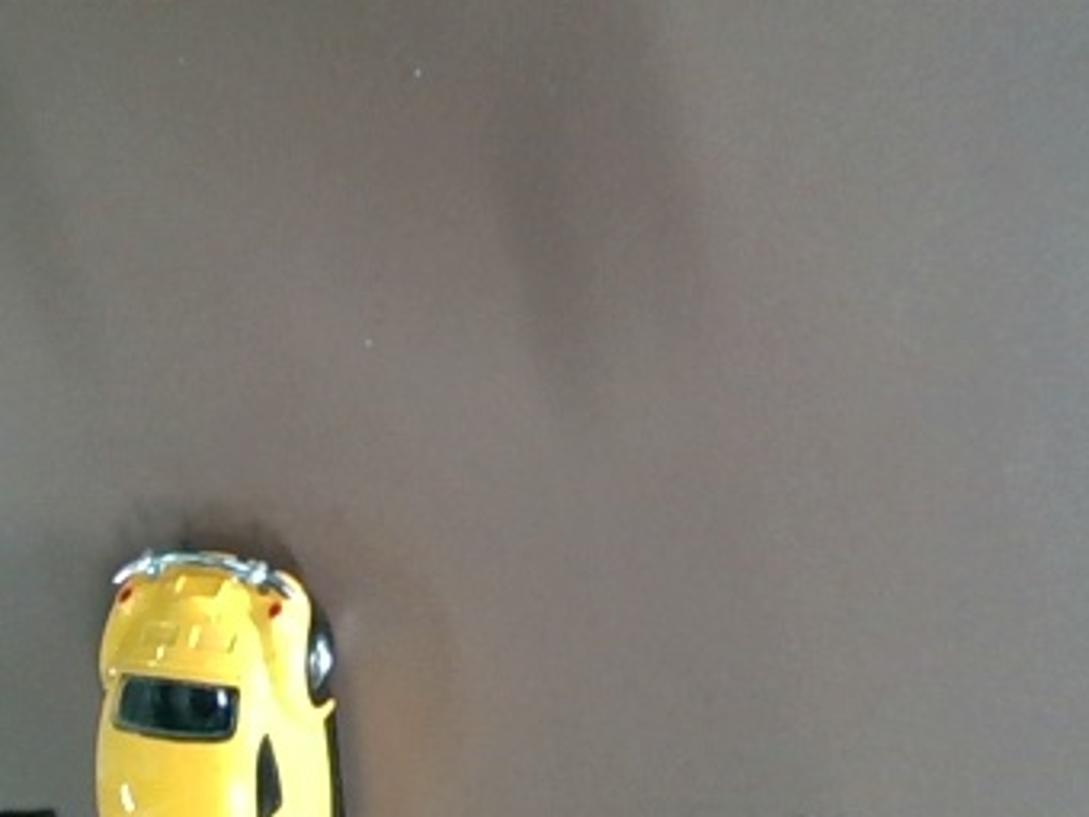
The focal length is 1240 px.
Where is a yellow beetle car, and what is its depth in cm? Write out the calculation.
Location: (225, 764)
Edges: (98, 782), (337, 755)
Size in pixels = √((337 − 98)² + (782 − 755)²) = 241 px
Real size ≈ 5.0 cm
Distance from the camera = focal length × real size / size in pixels = 1240 × 5.0 / 241 = 25.7 cm
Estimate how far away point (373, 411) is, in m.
0.243
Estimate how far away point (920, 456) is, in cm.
22.3
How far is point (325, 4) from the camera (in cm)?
21.4
